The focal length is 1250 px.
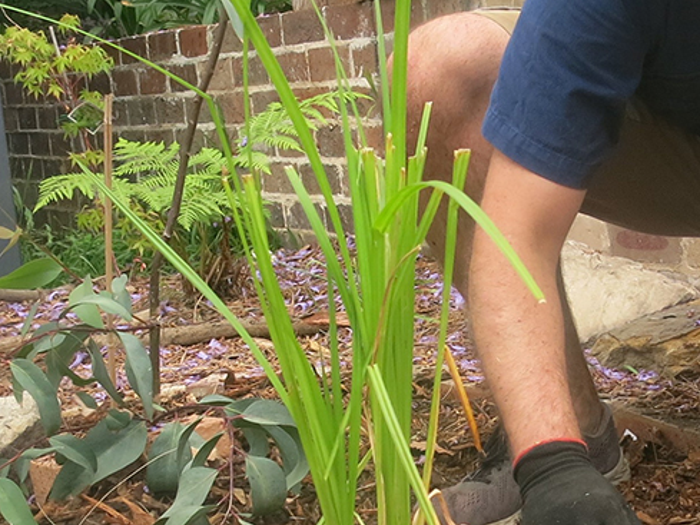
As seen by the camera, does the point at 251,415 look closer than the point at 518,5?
Yes

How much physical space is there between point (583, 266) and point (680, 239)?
36cm

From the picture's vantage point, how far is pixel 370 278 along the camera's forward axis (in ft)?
3.57

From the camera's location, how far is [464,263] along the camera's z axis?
2.18m

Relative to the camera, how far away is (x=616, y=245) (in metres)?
3.56

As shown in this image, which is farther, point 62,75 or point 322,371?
point 62,75

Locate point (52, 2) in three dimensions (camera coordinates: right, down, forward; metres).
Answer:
(-1.91, -1.67, 7.99)

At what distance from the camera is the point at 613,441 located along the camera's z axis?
79.2 inches

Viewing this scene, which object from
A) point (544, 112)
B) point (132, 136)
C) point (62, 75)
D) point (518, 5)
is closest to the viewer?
point (544, 112)

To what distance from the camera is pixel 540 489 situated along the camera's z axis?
1569 mm

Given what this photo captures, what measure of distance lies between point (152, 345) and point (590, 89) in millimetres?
759

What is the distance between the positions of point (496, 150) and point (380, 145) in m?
2.09

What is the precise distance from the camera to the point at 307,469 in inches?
57.6

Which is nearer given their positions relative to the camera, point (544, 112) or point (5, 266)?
point (544, 112)

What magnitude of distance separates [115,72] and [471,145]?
407cm

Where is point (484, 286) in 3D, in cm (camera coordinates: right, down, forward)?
(19, 3, 171)

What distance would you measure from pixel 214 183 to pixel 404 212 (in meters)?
3.20

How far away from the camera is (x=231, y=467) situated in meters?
1.46

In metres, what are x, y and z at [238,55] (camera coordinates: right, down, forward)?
(-0.42, -0.78, 4.68)

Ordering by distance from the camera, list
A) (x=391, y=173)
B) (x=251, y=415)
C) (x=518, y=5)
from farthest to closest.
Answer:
(x=518, y=5) → (x=251, y=415) → (x=391, y=173)

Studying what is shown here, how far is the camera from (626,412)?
2.26 meters

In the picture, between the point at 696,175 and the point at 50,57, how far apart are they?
2.82 meters

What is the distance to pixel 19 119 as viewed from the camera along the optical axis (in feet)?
21.8
